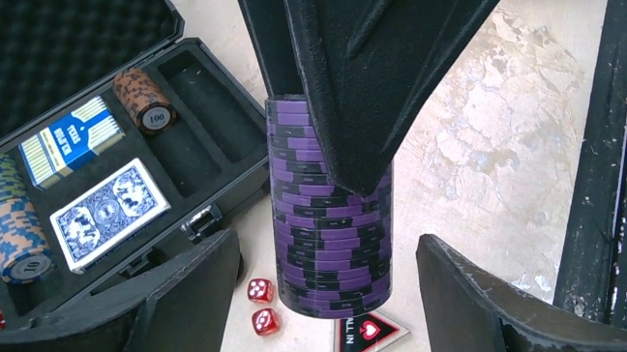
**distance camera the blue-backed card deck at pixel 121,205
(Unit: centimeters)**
36.3 cm.

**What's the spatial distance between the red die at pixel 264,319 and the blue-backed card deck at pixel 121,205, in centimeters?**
16.1 cm.

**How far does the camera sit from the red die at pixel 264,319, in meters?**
0.341 m.

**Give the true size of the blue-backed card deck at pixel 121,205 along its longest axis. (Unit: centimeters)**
9.1 cm.

